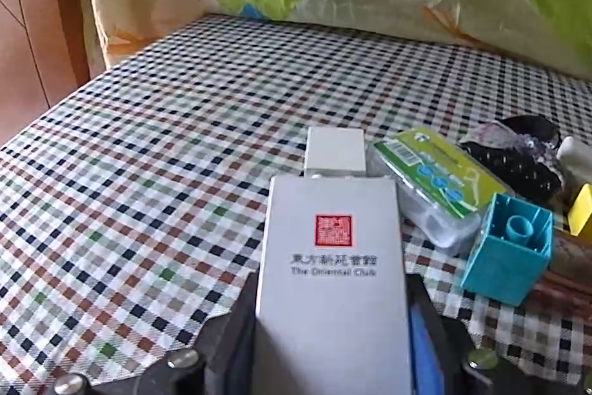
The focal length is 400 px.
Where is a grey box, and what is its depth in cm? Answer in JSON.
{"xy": [333, 293], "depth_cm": 10.2}
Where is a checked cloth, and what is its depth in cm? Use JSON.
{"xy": [88, 196], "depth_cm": 21.7}
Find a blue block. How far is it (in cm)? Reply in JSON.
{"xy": [509, 251], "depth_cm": 15.4}
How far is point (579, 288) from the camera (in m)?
0.16
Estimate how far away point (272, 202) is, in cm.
11.9
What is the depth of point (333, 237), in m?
0.11
